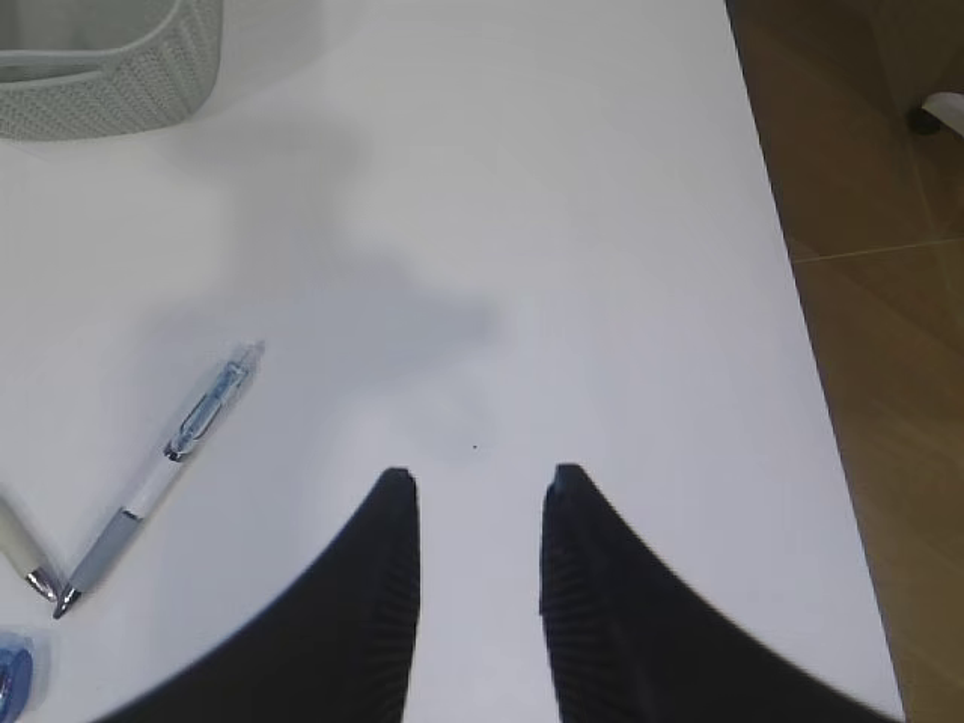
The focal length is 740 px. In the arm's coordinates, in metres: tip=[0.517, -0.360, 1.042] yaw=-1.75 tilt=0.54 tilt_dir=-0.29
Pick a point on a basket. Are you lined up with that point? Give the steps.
Basket: pixel (92, 68)
Spot straight below the gripper: (435, 440)
Gap right in the image: about -0.146 m
Gap up in the image: about 0.159 m
Image right, in the arm's axes = (cos(yaw), sin(yaw)) = (cos(-1.75), sin(-1.75)) = (-0.178, -0.984)
Image up, in the arm's axes = (-sin(yaw), cos(yaw)) = (0.984, -0.178)
Move = gap right * image right + gap up * image up = -0.146 * (-0.178, -0.984) + 0.159 * (0.984, -0.178) = (0.182, 0.115) m
Target = tip + move = (0.517, -0.360) + (0.182, 0.115) = (0.699, -0.245) m
Length of the move = sqrt(0.182^2 + 0.115^2) = 0.215 m
Lined up (within 0.02 m)? 0.215 >= 0.02, so no
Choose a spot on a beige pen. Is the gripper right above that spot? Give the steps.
Beige pen: pixel (18, 546)
Spot straight below the gripper: (435, 440)
Gap right in the image: about -0.191 m
Gap up in the image: about -0.045 m
Image right, in the arm's axes = (cos(yaw), sin(yaw)) = (cos(-1.75), sin(-1.75)) = (-0.178, -0.984)
Image up, in the arm's axes = (-sin(yaw), cos(yaw)) = (0.984, -0.178)
Move = gap right * image right + gap up * image up = -0.191 * (-0.178, -0.984) + (-0.045) * (0.984, -0.178) = (-0.010, 0.196) m
Target = tip + move = (0.517, -0.360) + (-0.010, 0.196) = (0.507, -0.164) m
Length of the move = sqrt((-0.010)^2 + 0.196^2) = 0.196 m
Lined up (within 0.02 m)? 0.196 >= 0.02, so no
